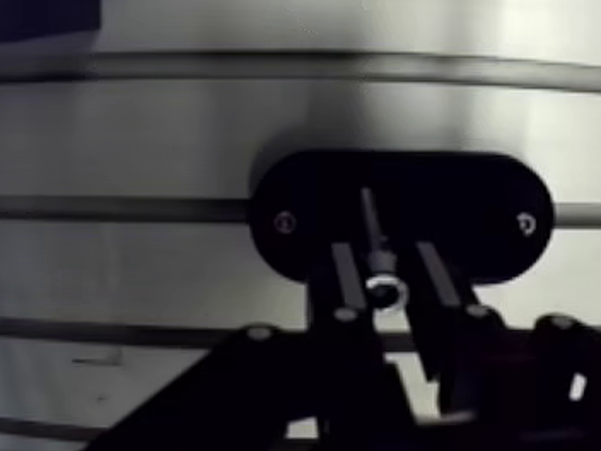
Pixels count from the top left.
<question>Farther one, the surface at <12, 84> or the surface at <589, 340>? Tell me briefly.</question>
<answer>The surface at <12, 84> is the more distant one.</answer>
<question>Calculate the distance from the surface at <530, 255> to the surface at <41, 303>. I need it in cm. Tell me briefly.</question>
<answer>17.9 cm</answer>
<question>depth of the surface at <41, 303>
I need it in cm. Tell me briefly.</question>
<answer>Somewhere near 23.4 cm.</answer>
<question>Estimate how far from the lens the surface at <175, 269> is. I need it in cm. Tell me briefly.</question>
<answer>Roughly 23.0 cm from the viewpoint.</answer>
